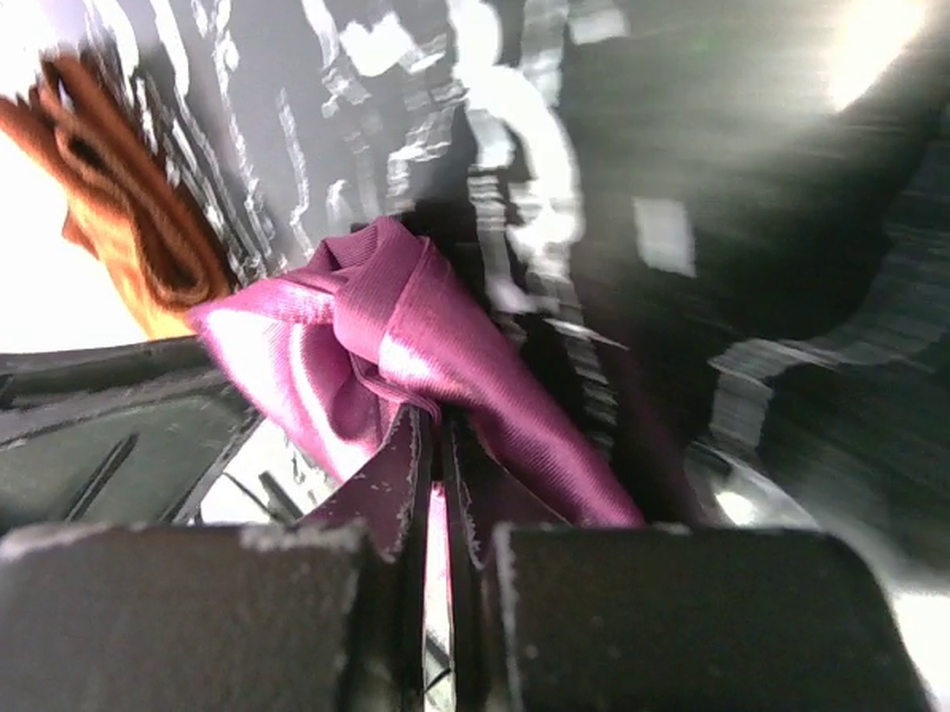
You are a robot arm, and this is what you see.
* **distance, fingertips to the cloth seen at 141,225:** 17.7 cm
